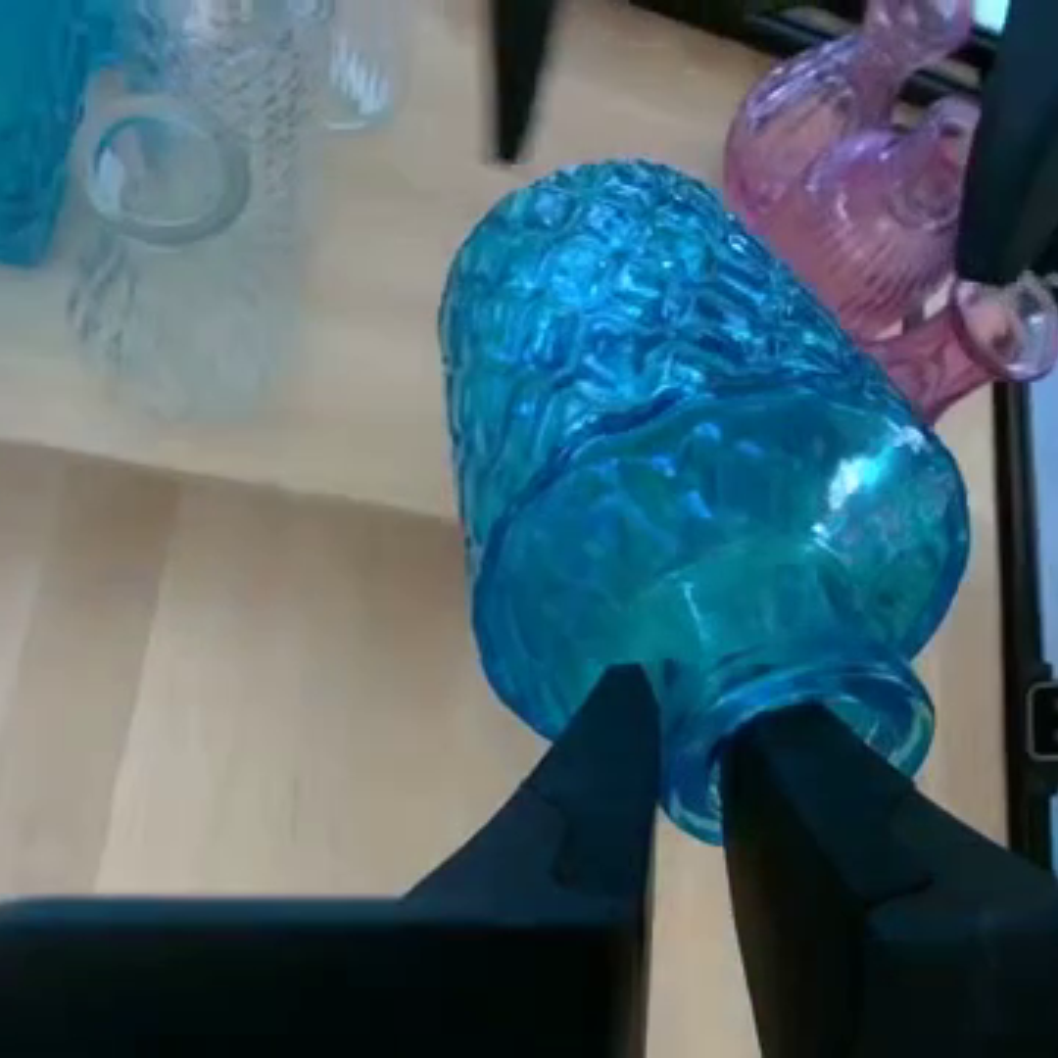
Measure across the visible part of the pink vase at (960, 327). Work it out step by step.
Physical size ≈ 2.6 cm
Edges: (947, 296), (983, 383)
Size in pixels = √((983 − 947)² + (383 − 296)²) = 94 px
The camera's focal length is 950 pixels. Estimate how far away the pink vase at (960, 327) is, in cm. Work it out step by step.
Depth = focal length × physical size / size in pixels = 950 × 2.6 / 94 = 26.3 cm
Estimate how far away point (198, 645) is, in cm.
43.2
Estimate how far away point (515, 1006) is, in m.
0.035
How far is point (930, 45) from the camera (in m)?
0.322
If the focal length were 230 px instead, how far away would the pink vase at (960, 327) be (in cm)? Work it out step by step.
Depth = focal length × physical size / size in pixels = 230 × 2.6 / 94 = 6.4 cm
